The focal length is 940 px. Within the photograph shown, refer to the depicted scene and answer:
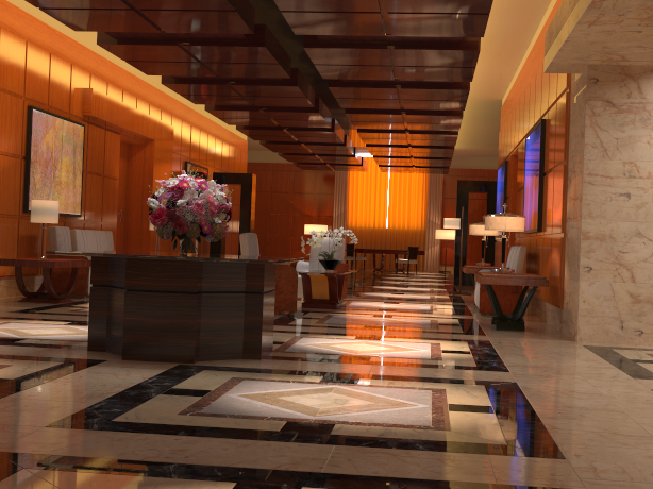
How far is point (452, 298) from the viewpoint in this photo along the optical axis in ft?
54.1

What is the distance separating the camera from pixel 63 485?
129 inches

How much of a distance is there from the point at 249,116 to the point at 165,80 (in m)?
3.66

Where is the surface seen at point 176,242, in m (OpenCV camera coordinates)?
(-1.13, -0.01, 7.06)

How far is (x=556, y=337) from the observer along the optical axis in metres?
9.68

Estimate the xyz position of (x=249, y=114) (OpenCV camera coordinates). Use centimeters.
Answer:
(-147, -249, 1797)

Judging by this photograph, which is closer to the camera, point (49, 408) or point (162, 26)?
point (49, 408)

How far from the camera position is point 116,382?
5621 millimetres

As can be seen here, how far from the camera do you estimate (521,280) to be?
10015 millimetres

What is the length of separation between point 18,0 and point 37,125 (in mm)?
1686

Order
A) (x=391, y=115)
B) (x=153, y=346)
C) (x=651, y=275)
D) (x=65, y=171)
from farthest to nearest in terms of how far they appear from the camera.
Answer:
(x=391, y=115) > (x=65, y=171) > (x=651, y=275) > (x=153, y=346)

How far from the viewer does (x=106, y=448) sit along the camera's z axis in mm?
3880

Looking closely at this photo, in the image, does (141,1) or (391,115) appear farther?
(391,115)

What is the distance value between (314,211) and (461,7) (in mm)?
25047

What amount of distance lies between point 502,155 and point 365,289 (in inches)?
160

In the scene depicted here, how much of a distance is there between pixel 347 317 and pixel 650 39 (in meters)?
4.85

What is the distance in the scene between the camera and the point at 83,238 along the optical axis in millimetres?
14132

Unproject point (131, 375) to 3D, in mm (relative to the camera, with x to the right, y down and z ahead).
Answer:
(-1218, 820, 5898)

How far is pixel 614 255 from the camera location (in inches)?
363

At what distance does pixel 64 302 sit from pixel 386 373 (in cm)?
650

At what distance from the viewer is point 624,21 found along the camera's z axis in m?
7.49

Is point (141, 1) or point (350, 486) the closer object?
point (350, 486)

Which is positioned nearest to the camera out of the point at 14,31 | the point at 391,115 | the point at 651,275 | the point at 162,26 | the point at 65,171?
the point at 651,275
